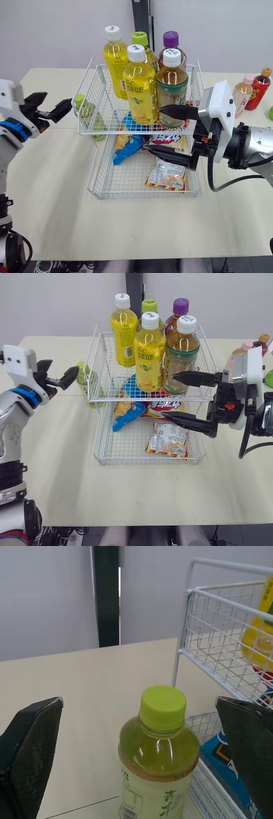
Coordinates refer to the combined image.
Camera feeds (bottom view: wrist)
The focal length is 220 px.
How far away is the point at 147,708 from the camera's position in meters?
0.142

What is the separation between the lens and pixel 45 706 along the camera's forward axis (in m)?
0.081

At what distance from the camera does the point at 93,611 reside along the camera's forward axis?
0.665 metres

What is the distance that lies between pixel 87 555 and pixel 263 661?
0.546 m

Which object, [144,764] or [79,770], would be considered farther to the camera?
[79,770]

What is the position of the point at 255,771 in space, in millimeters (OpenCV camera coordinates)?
(39, 30, 77)

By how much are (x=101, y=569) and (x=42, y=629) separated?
0.772 ft

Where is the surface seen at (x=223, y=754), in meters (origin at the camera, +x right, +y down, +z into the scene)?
(0.090, 0.074, 0.236)

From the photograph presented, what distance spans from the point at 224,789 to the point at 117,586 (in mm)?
577

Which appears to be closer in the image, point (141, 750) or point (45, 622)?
point (141, 750)

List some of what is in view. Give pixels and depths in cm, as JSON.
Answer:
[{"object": "bottle", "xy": [157, 761], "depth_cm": 14.9}]

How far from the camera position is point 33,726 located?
68 mm

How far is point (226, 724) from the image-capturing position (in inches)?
3.80

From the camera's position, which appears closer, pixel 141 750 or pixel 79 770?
pixel 141 750

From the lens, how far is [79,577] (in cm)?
59.4

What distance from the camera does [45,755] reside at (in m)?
0.077

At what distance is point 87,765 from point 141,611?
56.0 cm

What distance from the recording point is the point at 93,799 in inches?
9.58
